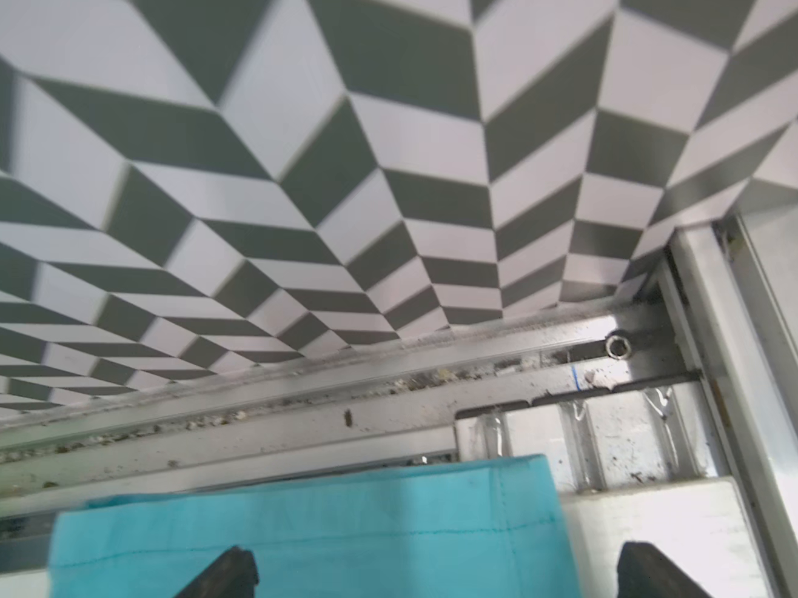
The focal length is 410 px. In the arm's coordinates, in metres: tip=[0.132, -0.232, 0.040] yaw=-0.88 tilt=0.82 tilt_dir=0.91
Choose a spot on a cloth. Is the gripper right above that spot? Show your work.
Cloth: pixel (426, 535)
Spot straight below the gripper: (441, 538)
Offset right in the picture ≈ -0.004 m
Offset up in the picture ≈ 0.001 m
Picture right, in the arm's axes = (cos(yaw), sin(yaw)) = (cos(-0.88), sin(-0.88)) = (0.637, -0.771)
Picture up, in the arm's axes = (-sin(yaw), cos(yaw)) = (0.771, 0.637)
Move = offset right * picture right + offset up * picture up = -0.004 * (0.637, -0.771) + 0.001 * (0.771, 0.637) = (-0.002, 0.004) m
New position = tip + move = (0.132, -0.232) + (-0.002, 0.004) = (0.130, -0.228) m
Length of the move = sqrt((-0.002)^2 + 0.004^2) = 0.004 m
Lined up (within 0.02 m)? 0.004 < 0.02, so yes
